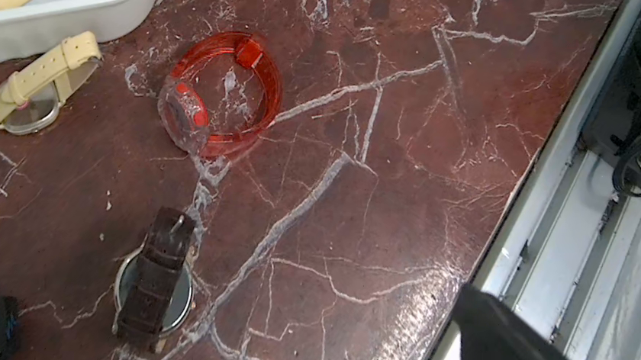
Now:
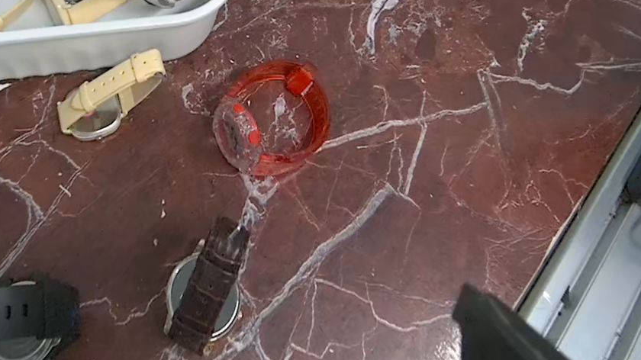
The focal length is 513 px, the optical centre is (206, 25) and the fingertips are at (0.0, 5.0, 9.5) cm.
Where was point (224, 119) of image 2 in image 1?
[169, 100]
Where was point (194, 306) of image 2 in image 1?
[138, 307]
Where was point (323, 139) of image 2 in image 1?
[276, 111]
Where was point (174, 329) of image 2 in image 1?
[121, 330]
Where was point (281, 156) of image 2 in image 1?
[231, 135]
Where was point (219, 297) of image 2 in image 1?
[163, 295]
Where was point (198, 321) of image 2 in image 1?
[143, 322]
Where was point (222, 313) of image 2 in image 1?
[169, 310]
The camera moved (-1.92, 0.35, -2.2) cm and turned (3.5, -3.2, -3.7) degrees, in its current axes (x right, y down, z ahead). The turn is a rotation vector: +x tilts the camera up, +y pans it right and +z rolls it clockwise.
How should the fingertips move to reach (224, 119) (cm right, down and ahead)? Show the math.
In image 1: (169, 100)
Lens distortion: small
Without the rotation = (169, 100) rotated by (-3.5, 3.2, 3.7) degrees = (192, 130)
Parallax in x = 192 - 224 = -32 px
Pixels from centre = 192 - 206 = -14 px
Depth = (focal length * move right - pixels from centre * move ahead) / parallax = (513 * (-1.92) - (-14) * (-2.2)) / (-32) = (-984.96 - 30.8) / (-32) = -1015.76 / (-32) = 31.7 cm
Right of the camera ~ 1.1 cm
Down from the camera ~ 5.5 cm
Offset = (right, down, depth) - fingertips = (1.1, 5.5, 31.7) - (0.0, 5.0, 9.5) = (1.1, 0.5, 22.2) cm
Would the fingertips close on that exact spot? no
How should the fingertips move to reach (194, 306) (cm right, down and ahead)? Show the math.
In image 1: (138, 307)
Lens distortion: small
Without the rotation = (138, 307) rotated by (-3.5, 3.2, 3.7) degrees = (145, 343)
Parallax in x = 145 - 194 = -49 px
Pixels from centre = 145 - 206 = -61 px
Depth = (focal length * move right - pixels from centre * move ahead) / parallax = (513 * (-1.92) - (-61) * (-2.2)) / (-49) = (-984.96 - 134.2) / (-49) = -1119.16 / (-49) = 22.8 cm
Right of the camera ~ -0.5 cm
Down from the camera ~ 11.7 cm
Offset = (right, down, depth) - fingertips = (-0.5, 11.7, 22.8) - (0.0, 5.0, 9.5) = (-0.5, 6.7, 13.3) cm
Would the fingertips close on that exact spot? no
